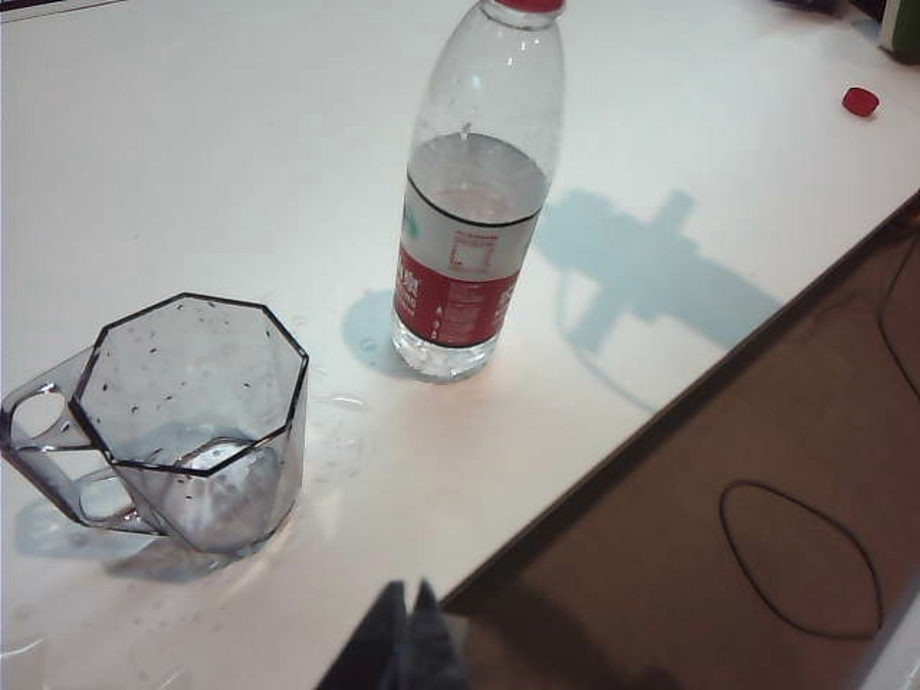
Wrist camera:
### you need to point at the bottle at (483, 151) - up or down in your camera picture? Tell me briefly.
The answer is up.

### Is the target, the smoky grey faceted mug at (187, 394), left or right of where the fingers are? Tell me briefly.
I'm going with left.

### Question for the scene: gripper goes 3.5 in ahead in its facing direction — is the bottle at (483, 151) still beyond it?
Yes

